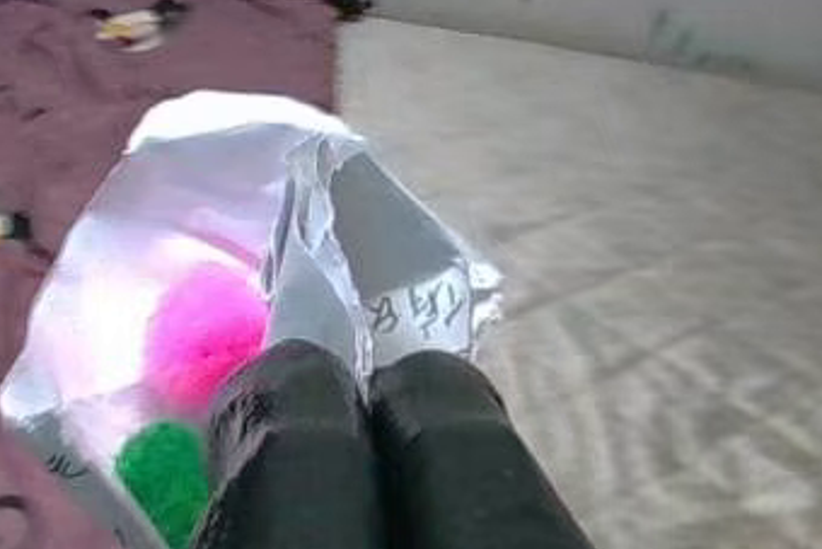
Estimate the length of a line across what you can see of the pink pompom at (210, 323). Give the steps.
Physical size ≈ 1.9 cm
Edges: (152, 387), (248, 282)
Apparent size = √((248 - 152)² + (387 - 282)²) = 142 px
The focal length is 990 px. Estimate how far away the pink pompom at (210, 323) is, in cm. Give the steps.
Distance = focal length × physical size / apparent size = 990 × 1.9 / 142 = 13.2 cm
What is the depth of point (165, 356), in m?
0.128
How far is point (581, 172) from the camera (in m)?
1.002
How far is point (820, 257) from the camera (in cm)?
92.3
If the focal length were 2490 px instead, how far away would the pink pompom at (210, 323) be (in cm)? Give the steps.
Distance = focal length × physical size / apparent size = 2490 × 1.9 / 142 = 33.3 cm
